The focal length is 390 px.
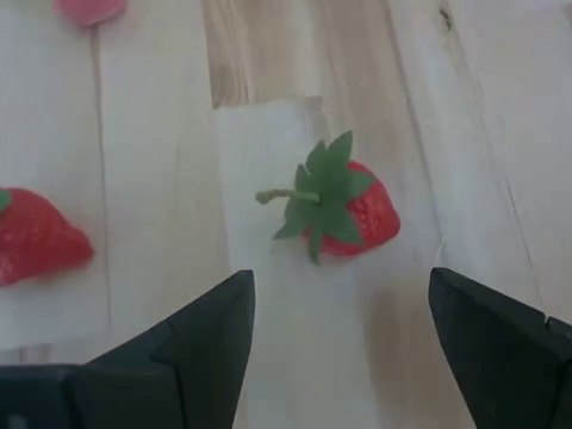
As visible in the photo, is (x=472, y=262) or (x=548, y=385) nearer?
(x=548, y=385)

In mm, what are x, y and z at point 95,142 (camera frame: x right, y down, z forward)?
(-74, -28, 155)

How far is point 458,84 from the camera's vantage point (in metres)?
0.155

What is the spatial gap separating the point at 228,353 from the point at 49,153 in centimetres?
12.0

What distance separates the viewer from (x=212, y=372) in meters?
0.073

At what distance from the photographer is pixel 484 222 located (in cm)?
14.2

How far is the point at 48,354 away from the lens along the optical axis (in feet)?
0.451

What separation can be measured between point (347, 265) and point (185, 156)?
2.93 inches

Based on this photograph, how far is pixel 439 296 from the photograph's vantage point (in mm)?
97

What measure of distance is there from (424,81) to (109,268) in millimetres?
142

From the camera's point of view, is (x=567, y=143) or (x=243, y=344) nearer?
(x=243, y=344)

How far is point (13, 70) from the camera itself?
163 millimetres

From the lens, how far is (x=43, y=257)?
0.128 meters

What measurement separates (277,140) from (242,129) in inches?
0.57

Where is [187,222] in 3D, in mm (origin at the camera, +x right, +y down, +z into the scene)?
(-36, 3, 146)

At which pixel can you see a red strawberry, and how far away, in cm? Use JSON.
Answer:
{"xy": [340, 209], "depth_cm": 12.0}

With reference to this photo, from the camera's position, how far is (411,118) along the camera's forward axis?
0.499ft

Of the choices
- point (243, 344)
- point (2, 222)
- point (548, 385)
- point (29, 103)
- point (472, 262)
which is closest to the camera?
point (548, 385)
